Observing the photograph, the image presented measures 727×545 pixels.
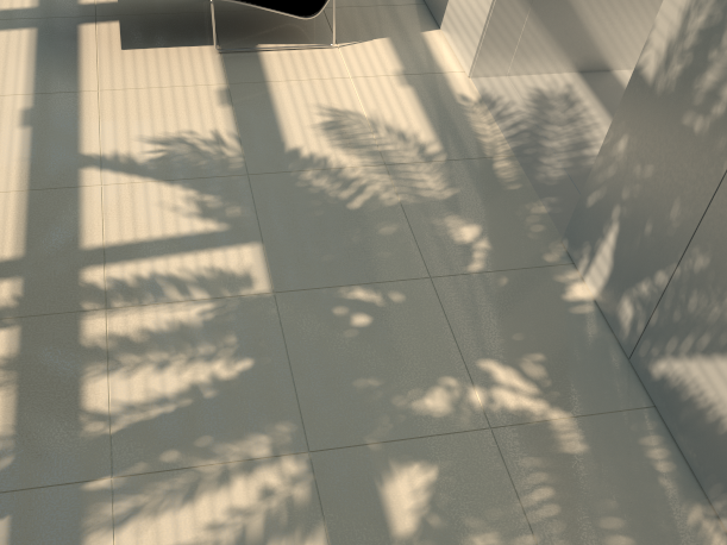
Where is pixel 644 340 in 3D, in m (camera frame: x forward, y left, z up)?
(4.86, -1.34, -0.32)

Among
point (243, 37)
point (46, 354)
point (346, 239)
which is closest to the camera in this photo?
point (46, 354)

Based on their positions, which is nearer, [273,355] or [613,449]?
[613,449]

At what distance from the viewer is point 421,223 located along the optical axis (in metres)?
5.88

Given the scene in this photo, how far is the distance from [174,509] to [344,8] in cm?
497

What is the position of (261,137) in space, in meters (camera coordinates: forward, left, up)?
(6.58, 0.62, 0.81)

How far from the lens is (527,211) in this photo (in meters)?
6.01

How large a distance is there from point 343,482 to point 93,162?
2890 millimetres

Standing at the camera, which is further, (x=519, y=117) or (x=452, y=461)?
(x=519, y=117)

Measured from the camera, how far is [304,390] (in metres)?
4.76

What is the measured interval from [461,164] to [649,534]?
2.92 metres

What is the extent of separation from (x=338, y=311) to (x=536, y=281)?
1075 mm

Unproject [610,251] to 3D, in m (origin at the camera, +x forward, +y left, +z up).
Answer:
(5.24, -1.26, 0.10)

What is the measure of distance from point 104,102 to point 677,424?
4199 millimetres

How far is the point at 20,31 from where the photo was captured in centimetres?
763

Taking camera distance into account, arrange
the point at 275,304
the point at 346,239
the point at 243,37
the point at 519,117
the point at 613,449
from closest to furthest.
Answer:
the point at 613,449 → the point at 275,304 → the point at 346,239 → the point at 519,117 → the point at 243,37

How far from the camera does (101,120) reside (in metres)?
6.68

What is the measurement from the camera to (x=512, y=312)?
17.2ft

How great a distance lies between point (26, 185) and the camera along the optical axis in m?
6.07

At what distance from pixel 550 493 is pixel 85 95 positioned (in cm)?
420

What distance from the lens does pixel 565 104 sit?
23.2 ft

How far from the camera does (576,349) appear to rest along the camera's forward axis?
5.04 m
